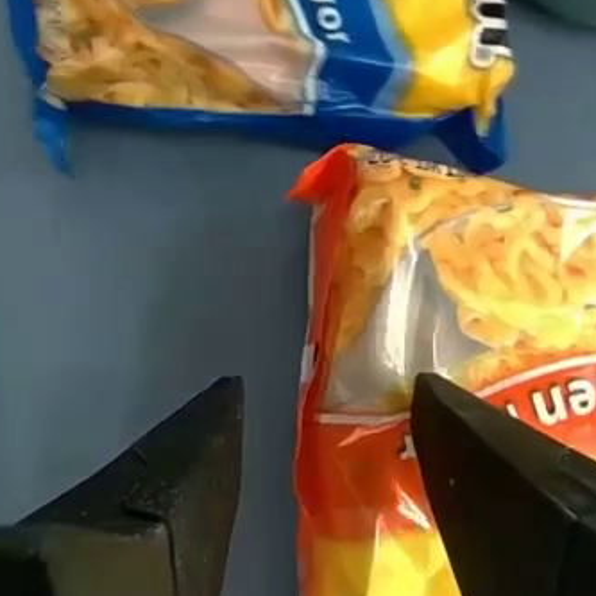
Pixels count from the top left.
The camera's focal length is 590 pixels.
How far apart are the fingertips and the orange chicken-flavour Maruchan packet @ (559, 383)? Tell me briefly.

It's 4 centimetres.

